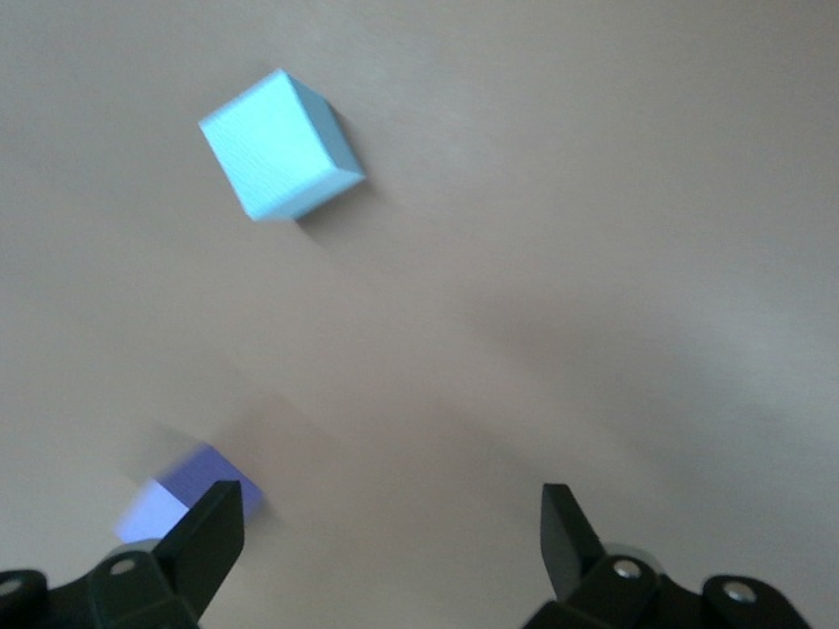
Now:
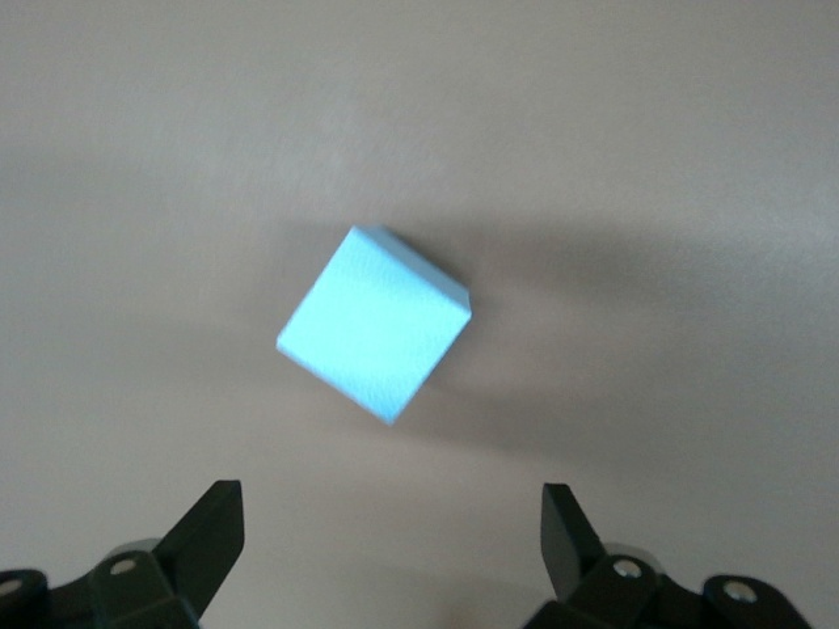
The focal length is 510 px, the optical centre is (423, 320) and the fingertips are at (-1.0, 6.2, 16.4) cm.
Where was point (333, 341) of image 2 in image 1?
[234, 140]
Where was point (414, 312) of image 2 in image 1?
[296, 143]
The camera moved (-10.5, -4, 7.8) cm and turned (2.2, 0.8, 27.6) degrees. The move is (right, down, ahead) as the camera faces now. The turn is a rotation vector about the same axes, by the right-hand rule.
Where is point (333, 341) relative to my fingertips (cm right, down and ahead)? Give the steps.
Same point in image 1: (234, 140)
Lens distortion: small
Corrected for the turn = (234, 140) rotated by (-2.2, -0.8, -27.6) degrees = (171, 269)
Shift in x = 171 − 333 = -162 px
Pixels from centre = 171 − 423 = -252 px
Depth = (focal length × move right − pixels from centre × move ahead) / shift = (510 × (-10.5) − (-252) × 7.8) / (-162) = (-5355 − (-1965.6)) / (-162) = -3389.4 / (-162) = 20.9 cm
Right of the camera = (x − centre x) × depth / focal length = (333 − 423) × 20.9 / 510 = -3.7 cm
Down from the camera = (y − centre y) × depth / focal length = (341 − 320) × 20.9 / 510 = 0.9 cm
Offset = (right, down, depth) − fingertips = (-3.7, 0.9, 20.9) − (-1.0, 6.2, 16.4) = (-2.7, -5.3, 4.5) cm
If I closed now, would that point be between the fingertips? no
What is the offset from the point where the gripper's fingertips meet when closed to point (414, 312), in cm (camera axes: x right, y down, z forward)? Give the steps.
Same point in image 1: (296, 143)
Lens distortion: small
Corrected for the turn = (296, 143) rotated by (-2.2, -0.8, -27.6) degrees = (227, 243)
Shift in x = 227 − 414 = -187 px
Pixels from centre = 227 − 423 = -196 px
Depth = (focal length × move right − pixels from centre × move ahead) / shift = (510 × (-10.5) − (-196) × 7.8) / (-187) = (-5355 − (-1528.8)) / (-187) = -3826.2 / (-187) = 20.5 cm
Right of the camera = (x − centre x) × depth / focal length = (414 − 423) × 20.5 / 510 = -0.4 cm
Down from the camera = (y − centre y) × depth / focal length = (312 − 320) × 20.5 / 510 = -0.3 cm
Offset = (right, down, depth) − fingertips = (-0.4, -0.3, 20.5) − (-1.0, 6.2, 16.4) = (0.6, -6.5, 4.1) cm
If I closed now, would that point be between the fingertips? no
